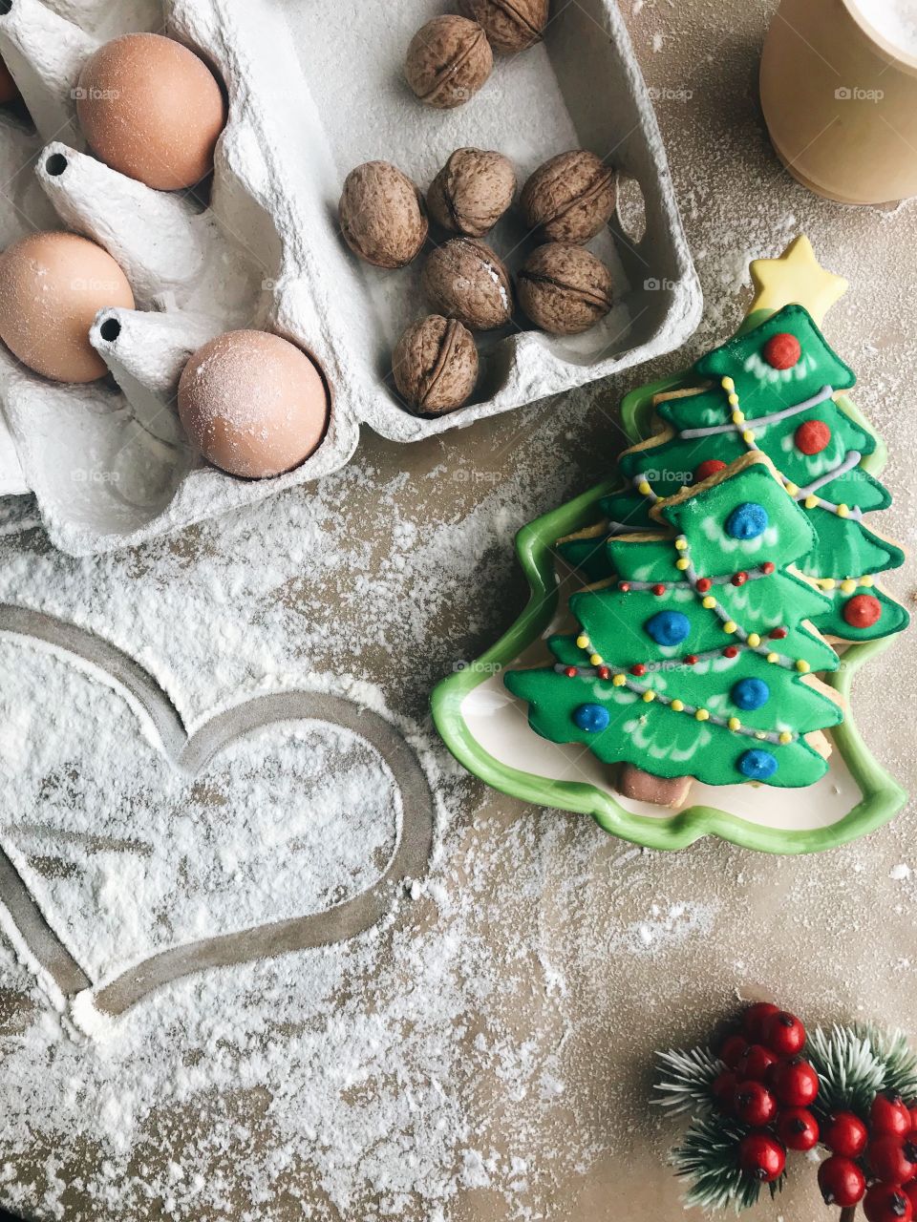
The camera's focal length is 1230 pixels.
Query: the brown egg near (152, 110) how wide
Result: 4.2 centimeters
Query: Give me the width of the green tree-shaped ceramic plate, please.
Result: 15.7 centimeters
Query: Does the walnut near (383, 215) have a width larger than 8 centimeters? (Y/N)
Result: N
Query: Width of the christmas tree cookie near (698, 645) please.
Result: 8.7 centimeters
